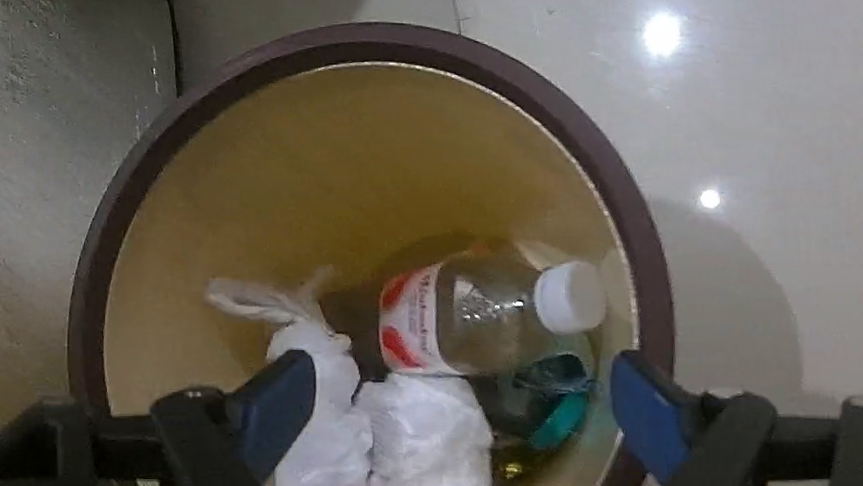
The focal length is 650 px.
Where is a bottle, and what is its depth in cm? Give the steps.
Location: (480, 311)
Opposite edges: (480, 250), (500, 373)
Apparent size = sqrt((500 - 480)**2 + (373 - 250)**2) = 125 px
Real size ~ 6.2 cm
Distance = focal length * real size / apparent size = 650 * 6.2 / 125 = 32.2 cm
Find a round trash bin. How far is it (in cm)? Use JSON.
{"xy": [340, 145], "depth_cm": 31.0}
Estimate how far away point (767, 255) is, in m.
0.445
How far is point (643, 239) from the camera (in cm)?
21.2
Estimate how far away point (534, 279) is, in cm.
30.6
